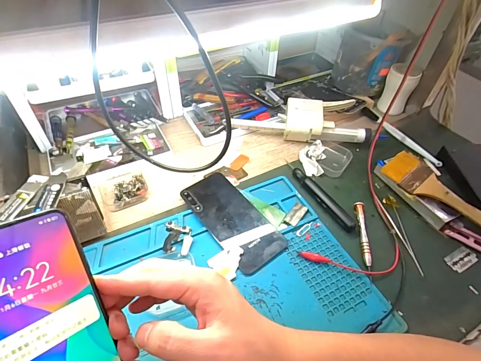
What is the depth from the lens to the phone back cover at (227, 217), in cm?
41.0
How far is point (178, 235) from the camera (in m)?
0.379
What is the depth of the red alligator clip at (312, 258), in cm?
37.2
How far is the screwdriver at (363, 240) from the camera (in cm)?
39.7
